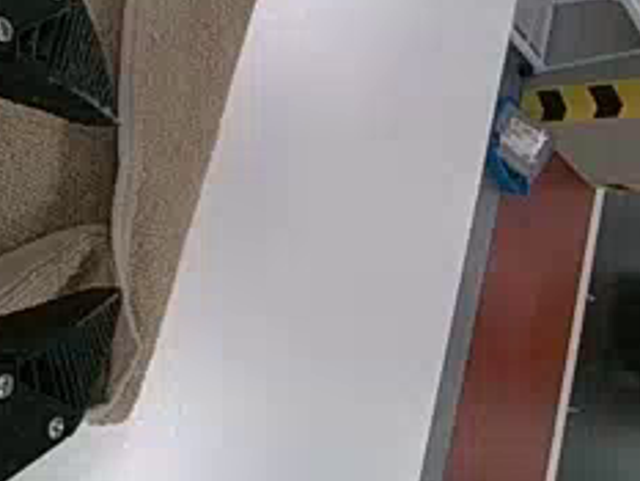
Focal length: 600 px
Input: In three-dimensional space, how far apart are pixel (616, 245) and pixel (613, 141)? Answer in a sentence.
Output: I get 1.03 meters.
Input: Distance of pixel (550, 413) from the lens? Answer in a sentence.
Output: Its depth is about 2.59 meters.
Input: From where the camera stands, is pixel (613, 141) or pixel (616, 245) closer? Tell me briefly.
Output: Looks like pixel (613, 141).
Input: Pixel (622, 237) vs pixel (201, 328): how much deeper into the scene is the first? Answer in a sentence.
Output: Pixel (622, 237) is 2.79 meters farther back.
